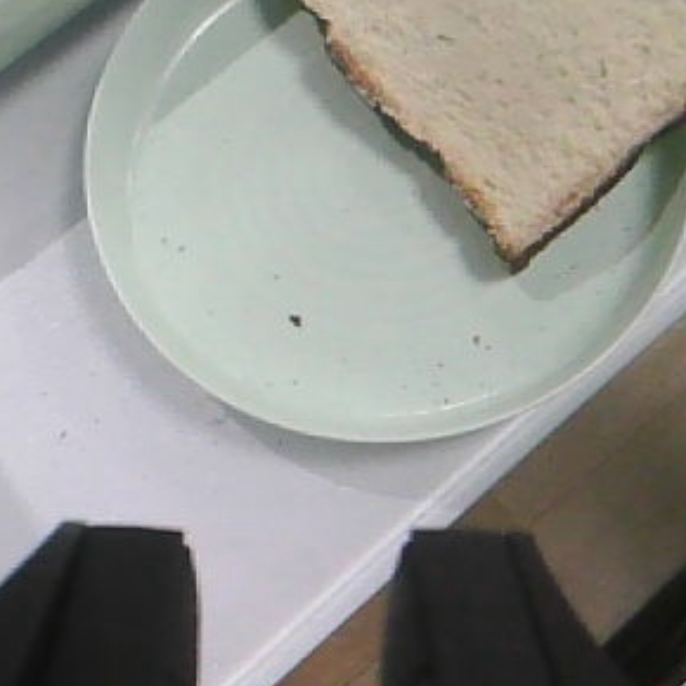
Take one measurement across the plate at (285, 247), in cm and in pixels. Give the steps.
Physical size: about 17.7 cm
Edge pixels: (104, 73), (609, 348)
Apparent size = sqrt((609 - 104)^2 + (348 - 73)^2) = 575 px
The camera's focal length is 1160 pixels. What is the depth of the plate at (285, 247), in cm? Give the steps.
Depth = focal length * physical size / apparent size = 1160 * 17.7 / 575 = 35.7 cm
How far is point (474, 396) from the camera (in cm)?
34.7
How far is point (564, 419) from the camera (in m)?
0.35
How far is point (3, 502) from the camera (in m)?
0.36
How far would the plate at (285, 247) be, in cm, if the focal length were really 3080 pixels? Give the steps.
Depth = focal length * physical size / apparent size = 3080 * 17.7 / 575 = 94.8 cm
